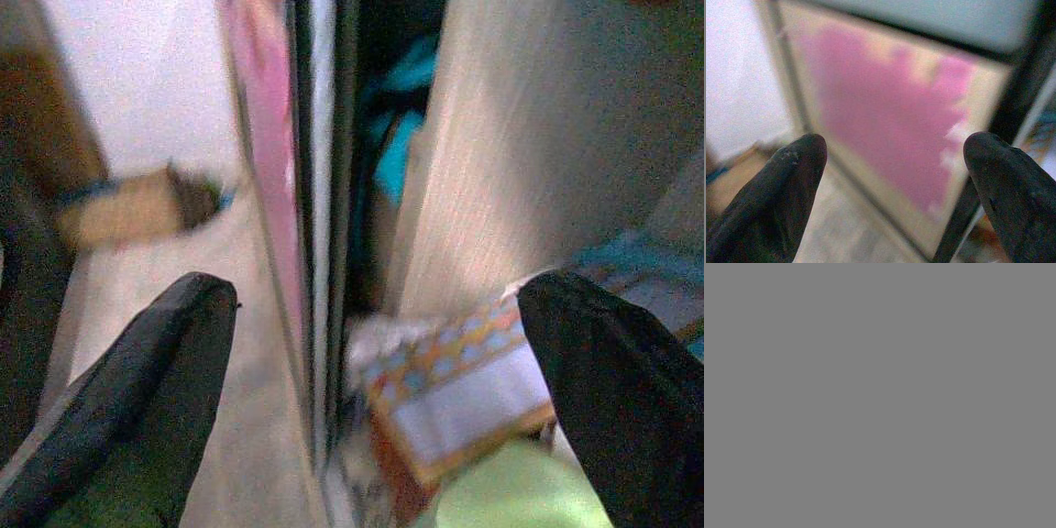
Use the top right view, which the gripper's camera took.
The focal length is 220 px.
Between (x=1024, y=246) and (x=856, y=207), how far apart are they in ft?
2.852

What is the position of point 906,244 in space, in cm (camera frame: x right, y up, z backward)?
(8.1, -37.8, -74.3)

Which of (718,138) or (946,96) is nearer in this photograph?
(946,96)

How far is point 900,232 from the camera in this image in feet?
2.485

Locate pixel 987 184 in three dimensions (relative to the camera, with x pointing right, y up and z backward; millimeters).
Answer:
(39, -20, -83)

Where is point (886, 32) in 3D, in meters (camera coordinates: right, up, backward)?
(0.007, 0.167, -0.378)

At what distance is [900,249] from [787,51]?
2.699 feet

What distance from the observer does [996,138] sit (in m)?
0.088

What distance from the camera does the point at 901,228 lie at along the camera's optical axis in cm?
75.3

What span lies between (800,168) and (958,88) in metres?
0.289

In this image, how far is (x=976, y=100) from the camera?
0.996 ft

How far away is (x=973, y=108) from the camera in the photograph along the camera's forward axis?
12.30 inches

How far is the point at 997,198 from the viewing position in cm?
7.7

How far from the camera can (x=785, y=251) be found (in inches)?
2.57

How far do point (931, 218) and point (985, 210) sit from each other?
0.518m

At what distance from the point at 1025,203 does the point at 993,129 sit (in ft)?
0.877

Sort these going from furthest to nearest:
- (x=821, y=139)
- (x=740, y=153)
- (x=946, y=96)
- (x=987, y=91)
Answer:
(x=740, y=153), (x=946, y=96), (x=987, y=91), (x=821, y=139)

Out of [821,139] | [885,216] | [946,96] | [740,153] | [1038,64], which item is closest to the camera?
[821,139]

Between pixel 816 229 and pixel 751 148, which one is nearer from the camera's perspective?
pixel 816 229

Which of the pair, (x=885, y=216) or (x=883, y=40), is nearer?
(x=883, y=40)

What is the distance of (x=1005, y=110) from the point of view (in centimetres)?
28.0

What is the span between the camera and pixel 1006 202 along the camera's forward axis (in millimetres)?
71

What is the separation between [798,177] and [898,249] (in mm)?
811
